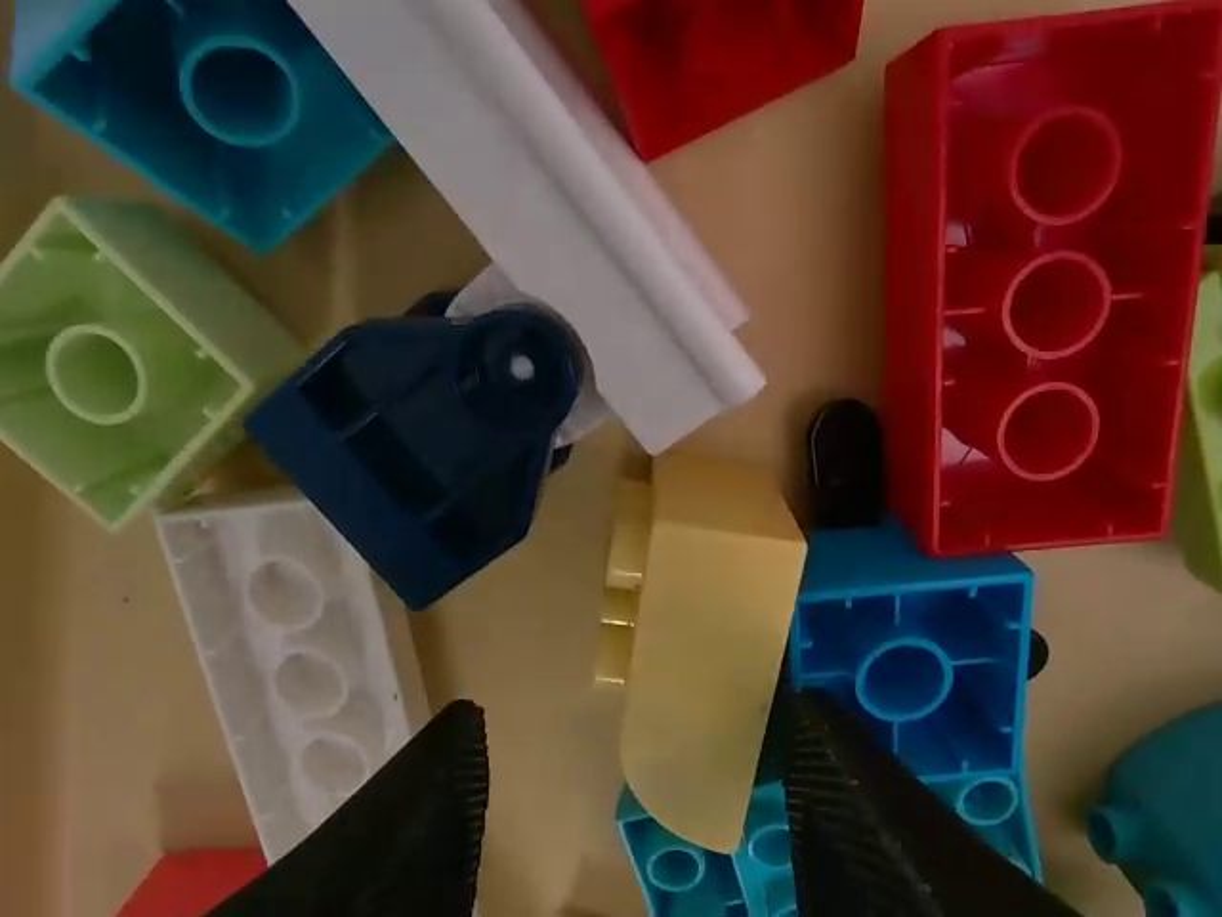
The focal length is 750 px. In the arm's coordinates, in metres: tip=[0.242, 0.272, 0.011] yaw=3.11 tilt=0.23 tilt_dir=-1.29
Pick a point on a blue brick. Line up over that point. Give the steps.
Blue brick: pixel (907, 671)
Spot straight below the gripper: (636, 693)
Error right in the image: about 0.040 m
Error up in the image: about -0.001 m
Image right, in the arm's axes = (cos(yaw), sin(yaw)) = (cos(3.11), sin(3.11)) = (-1.000, 0.032)
Image up, in the arm's axes = (-sin(yaw), cos(yaw)) = (-0.032, -1.000)
Move = error right * image right + error up * image up = 0.040 * (-1.000, 0.032) + (-0.001) * (-0.032, -1.000) = (-0.040, 0.002) m
New position = tip + move = (0.242, 0.272) + (-0.040, 0.002) = (0.202, 0.274) m
Length of the move = sqrt((-0.040)^2 + 0.002^2) = 0.040 m
Lined up already (within 0.02 m)? 0.040 >= 0.02, so no
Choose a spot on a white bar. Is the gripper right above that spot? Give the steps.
White bar: pixel (554, 213)
Spot straight below the gripper: (636, 693)
Error right in the image: about -0.008 m
Error up in the image: about 0.064 m
Image right, in the arm's axes = (cos(yaw), sin(yaw)) = (cos(3.11), sin(3.11)) = (-1.000, 0.032)
Image up, in the arm's axes = (-sin(yaw), cos(yaw)) = (-0.032, -1.000)
Move = error right * image right + error up * image up = -0.008 * (-1.000, 0.032) + 0.064 * (-0.032, -1.000) = (0.006, -0.064) m
New position = tip + move = (0.242, 0.272) + (0.006, -0.064) = (0.248, 0.208) m
Length of the move = sqrt(0.006^2 + (-0.064)^2) = 0.064 m
Lined up (within 0.02 m)? 0.064 >= 0.02, so no
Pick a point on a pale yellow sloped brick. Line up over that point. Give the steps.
Pale yellow sloped brick: pixel (718, 619)
Spot straight below the gripper: (636, 693)
Error right in the image: about 0.011 m
Error up in the image: about 0.012 m
Image right, in the arm's axes = (cos(yaw), sin(yaw)) = (cos(3.11), sin(3.11)) = (-1.000, 0.032)
Image up, in the arm's axes = (-sin(yaw), cos(yaw)) = (-0.032, -1.000)
Move = error right * image right + error up * image up = 0.011 * (-1.000, 0.032) + 0.012 * (-0.032, -1.000) = (-0.011, -0.012) m
New position = tip + move = (0.242, 0.272) + (-0.011, -0.012) = (0.231, 0.260) m
Length of the move = sqrt((-0.011)^2 + (-0.012)^2) = 0.016 m
Lined up already (within 0.02 m)? 0.016 < 0.02, so yes
